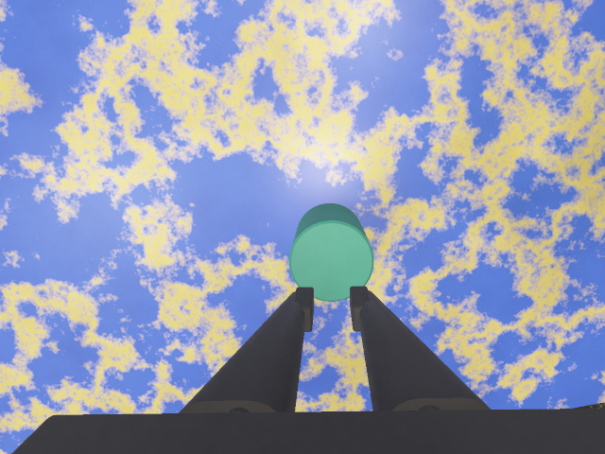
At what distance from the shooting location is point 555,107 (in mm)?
260

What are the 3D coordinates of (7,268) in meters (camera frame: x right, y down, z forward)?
(-0.232, 0.032, 0.311)

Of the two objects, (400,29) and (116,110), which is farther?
(116,110)

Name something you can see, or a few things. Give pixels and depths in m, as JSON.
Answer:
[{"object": "cylinder", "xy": [331, 253], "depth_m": 0.224}]

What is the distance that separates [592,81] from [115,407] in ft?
1.504

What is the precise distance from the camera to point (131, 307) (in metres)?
0.313

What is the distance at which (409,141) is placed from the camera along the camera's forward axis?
0.271 metres

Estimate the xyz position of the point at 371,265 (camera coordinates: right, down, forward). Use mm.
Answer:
(43, 23, 225)

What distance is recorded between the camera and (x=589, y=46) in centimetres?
25.0

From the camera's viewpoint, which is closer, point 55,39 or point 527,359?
point 55,39

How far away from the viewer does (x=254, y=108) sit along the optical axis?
0.894 feet

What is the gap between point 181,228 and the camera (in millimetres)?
296

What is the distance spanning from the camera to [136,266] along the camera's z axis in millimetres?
305

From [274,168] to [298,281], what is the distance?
3.72 inches

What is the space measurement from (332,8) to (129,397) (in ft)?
1.149

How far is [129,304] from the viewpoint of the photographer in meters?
0.312

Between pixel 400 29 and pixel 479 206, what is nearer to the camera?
pixel 400 29

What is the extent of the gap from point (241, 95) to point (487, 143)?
0.183m
